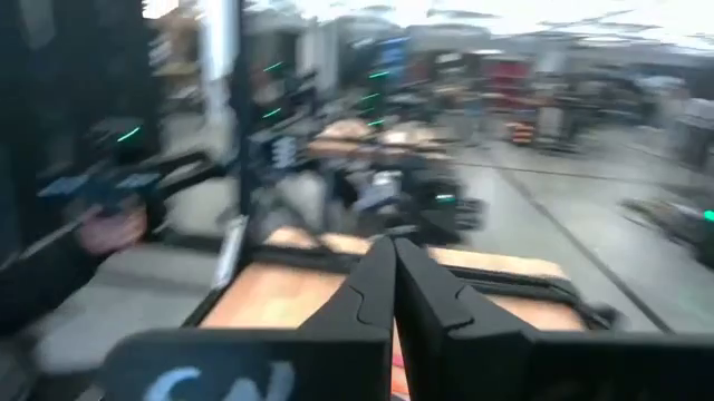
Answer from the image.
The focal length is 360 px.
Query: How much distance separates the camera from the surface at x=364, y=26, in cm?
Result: 426.2 cm
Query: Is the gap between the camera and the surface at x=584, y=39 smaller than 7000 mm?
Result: yes
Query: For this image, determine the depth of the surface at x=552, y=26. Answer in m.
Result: 4.247 m
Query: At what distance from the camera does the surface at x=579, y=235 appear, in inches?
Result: 122.9 in
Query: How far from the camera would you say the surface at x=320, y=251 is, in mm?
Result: 899 mm
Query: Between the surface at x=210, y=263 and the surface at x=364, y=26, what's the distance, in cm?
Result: 406.3 cm
